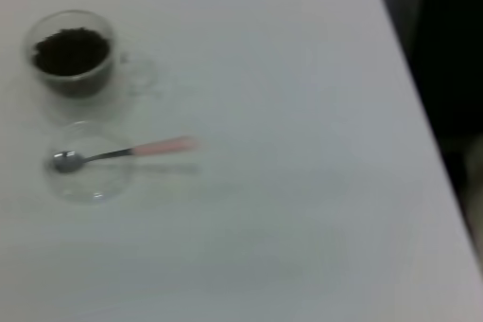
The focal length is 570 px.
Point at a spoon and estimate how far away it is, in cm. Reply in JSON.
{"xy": [68, 161], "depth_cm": 56.1}
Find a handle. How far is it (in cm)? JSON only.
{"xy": [179, 144], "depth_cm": 56.8}
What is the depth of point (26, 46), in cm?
54.8
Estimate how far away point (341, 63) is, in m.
0.608
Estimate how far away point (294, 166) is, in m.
0.550
